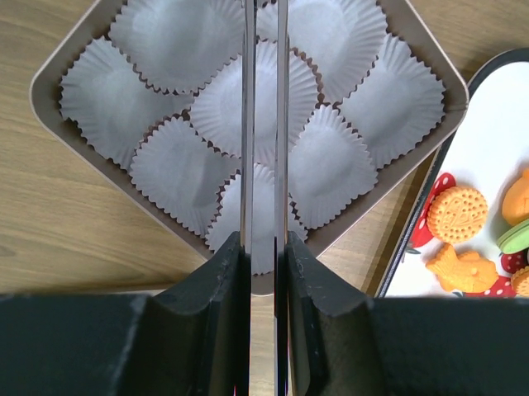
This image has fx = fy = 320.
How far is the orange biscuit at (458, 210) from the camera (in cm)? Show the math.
Real size ≈ 4.6 cm
Opposite edges: (444, 240), (470, 188)
Apparent size = √((470 − 444)² + (240 − 188)²) = 58 px
Distance from the camera = focal length × real size ÷ apparent size = 320 × 4.6 ÷ 58 = 25.4 cm
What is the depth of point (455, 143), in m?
0.246
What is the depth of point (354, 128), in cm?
21.3
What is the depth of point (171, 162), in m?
0.211
